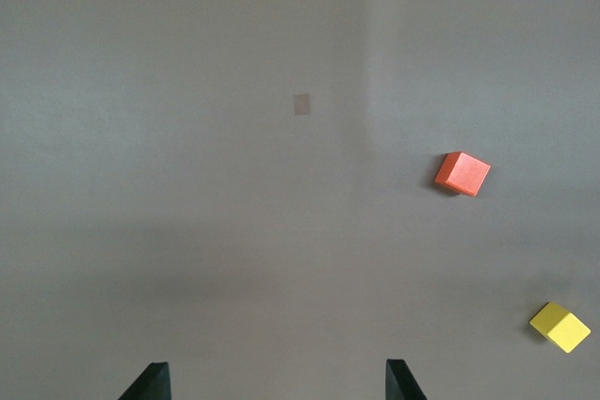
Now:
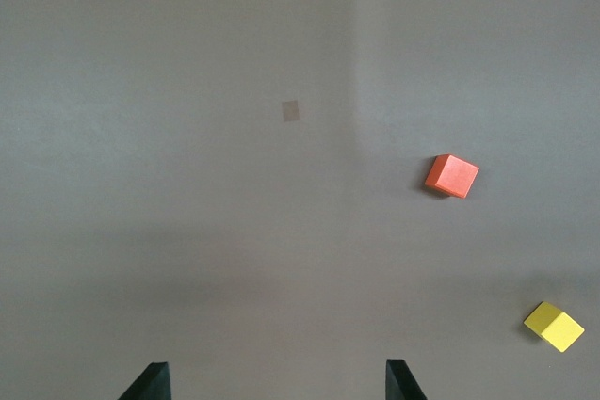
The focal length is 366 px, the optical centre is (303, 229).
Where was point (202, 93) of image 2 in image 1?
[213, 84]
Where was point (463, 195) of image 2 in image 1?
[474, 193]
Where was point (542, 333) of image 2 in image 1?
[548, 334]
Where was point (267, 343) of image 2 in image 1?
[271, 337]
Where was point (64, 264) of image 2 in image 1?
[70, 253]
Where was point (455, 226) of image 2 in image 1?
[464, 224]
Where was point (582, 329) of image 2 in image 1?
[588, 331]
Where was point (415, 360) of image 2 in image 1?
[418, 359]
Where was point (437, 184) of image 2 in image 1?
[447, 181]
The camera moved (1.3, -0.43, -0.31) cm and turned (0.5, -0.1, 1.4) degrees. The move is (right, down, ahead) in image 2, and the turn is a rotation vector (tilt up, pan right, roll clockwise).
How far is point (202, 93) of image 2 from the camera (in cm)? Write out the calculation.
In image 1: (213, 84)
Lens distortion: small
Without the rotation = (213, 84) rotated by (-0.5, 0.1, -1.4) degrees = (211, 90)
Parallax in x = 211 − 202 = 9 px, too small to triangulate
Estimated depth ≈ 54.1 cm
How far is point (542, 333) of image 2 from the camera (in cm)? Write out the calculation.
In image 1: (548, 334)
Lens distortion: small
Without the rotation = (548, 334) rotated by (-0.5, 0.1, -1.4) degrees = (552, 332)
Parallax in x = 552 − 542 = 10 px
Pixels from centre = 552 − 303 = 249 px
Depth = (focal length × move right − pixels from centre × move ahead) ÷ parallax = (366 × 1.3 − 249 × (-0.31)) ÷ 10 = (475.8 − (-77.19)) ÷ 10 = 552.99 ÷ 10 = 55.3 cm
